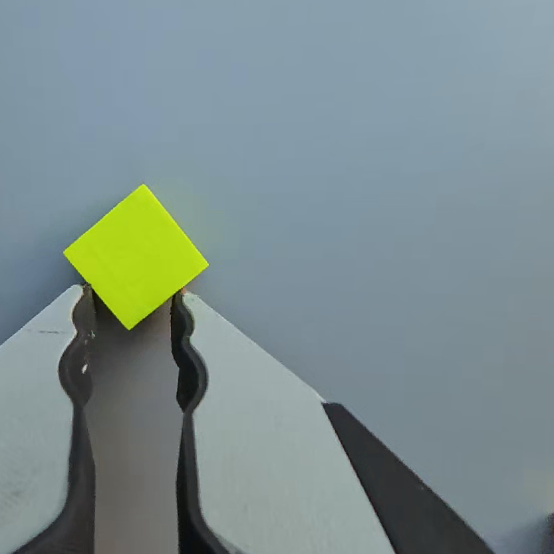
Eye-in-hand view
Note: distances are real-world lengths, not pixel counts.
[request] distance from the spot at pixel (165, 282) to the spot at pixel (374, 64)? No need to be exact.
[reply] 8 centimetres
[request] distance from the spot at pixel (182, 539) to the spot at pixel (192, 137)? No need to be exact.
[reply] 11 centimetres
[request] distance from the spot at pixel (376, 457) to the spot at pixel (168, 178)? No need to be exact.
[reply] 10 centimetres
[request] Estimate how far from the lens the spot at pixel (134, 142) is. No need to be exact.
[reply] 15 centimetres
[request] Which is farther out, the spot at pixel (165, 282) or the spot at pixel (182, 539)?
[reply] the spot at pixel (165, 282)
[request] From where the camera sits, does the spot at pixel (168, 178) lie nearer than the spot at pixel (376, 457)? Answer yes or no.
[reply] no
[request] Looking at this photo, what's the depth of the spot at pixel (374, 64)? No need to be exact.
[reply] 16 centimetres
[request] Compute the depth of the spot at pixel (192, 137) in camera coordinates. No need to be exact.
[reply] 15 centimetres
